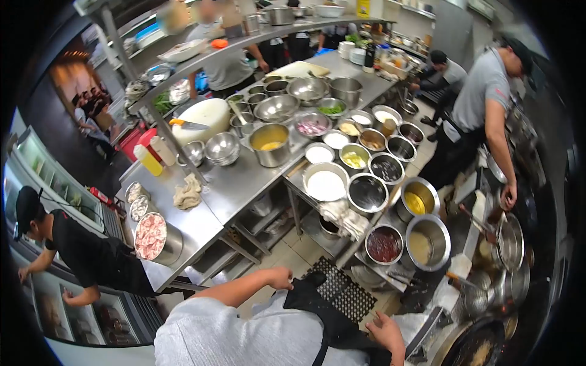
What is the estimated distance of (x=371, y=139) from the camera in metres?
0.845

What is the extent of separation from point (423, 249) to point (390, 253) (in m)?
0.238

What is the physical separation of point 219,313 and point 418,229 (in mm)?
1076

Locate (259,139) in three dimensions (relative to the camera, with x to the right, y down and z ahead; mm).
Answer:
(-149, -224, 804)

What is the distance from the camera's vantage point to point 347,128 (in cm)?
87.9

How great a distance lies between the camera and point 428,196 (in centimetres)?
91.4

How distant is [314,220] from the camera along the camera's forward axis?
1.263m

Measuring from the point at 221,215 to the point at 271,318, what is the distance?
0.556 m

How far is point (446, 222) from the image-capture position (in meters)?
0.916

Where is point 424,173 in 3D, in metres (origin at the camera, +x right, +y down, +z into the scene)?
(1.099, -0.144, 1.286)

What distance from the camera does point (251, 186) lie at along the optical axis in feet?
2.596

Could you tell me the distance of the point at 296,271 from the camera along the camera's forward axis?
1.300m

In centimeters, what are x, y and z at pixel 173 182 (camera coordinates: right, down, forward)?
(-60.5, -3.8, 81.1)

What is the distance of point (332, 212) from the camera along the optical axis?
624 millimetres

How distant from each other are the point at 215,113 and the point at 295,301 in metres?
0.990

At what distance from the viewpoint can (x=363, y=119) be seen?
2.942ft

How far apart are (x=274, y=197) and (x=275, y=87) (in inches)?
25.57
